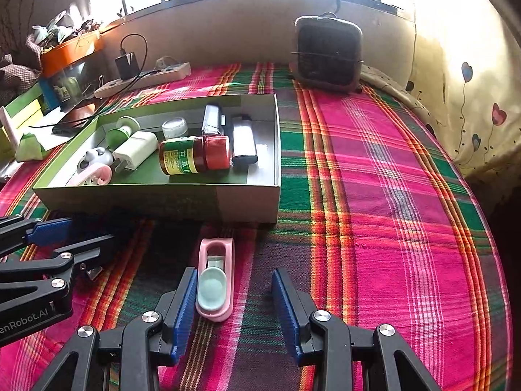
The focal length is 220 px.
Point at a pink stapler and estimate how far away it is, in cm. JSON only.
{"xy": [215, 255], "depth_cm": 12.2}
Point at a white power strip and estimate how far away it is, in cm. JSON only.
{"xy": [173, 73], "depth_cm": 39.4}
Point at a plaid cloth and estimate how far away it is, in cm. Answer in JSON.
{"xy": [381, 228], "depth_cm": 13.8}
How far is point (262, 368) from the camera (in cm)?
9.5
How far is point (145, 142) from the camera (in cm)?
20.3
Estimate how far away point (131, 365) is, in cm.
5.1
